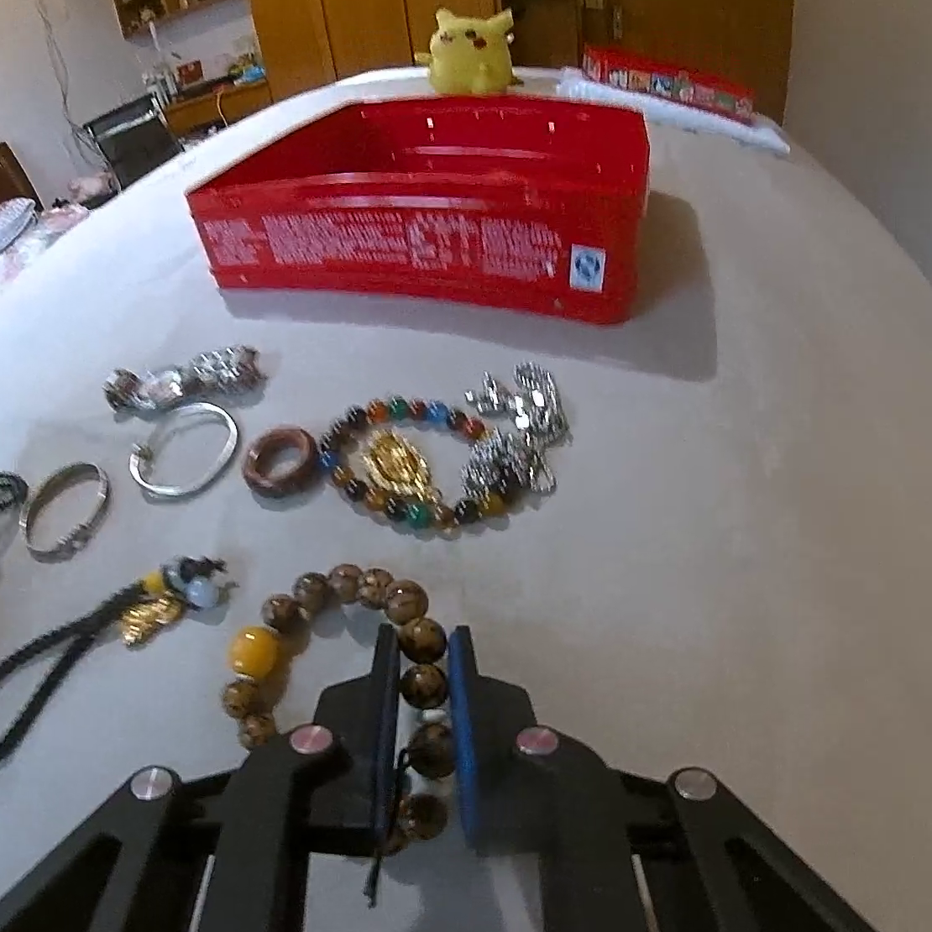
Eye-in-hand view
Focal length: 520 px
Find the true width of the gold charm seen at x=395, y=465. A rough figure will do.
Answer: About 19 millimeters.
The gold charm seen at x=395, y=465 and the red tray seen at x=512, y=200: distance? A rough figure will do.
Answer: 124 millimeters or so.
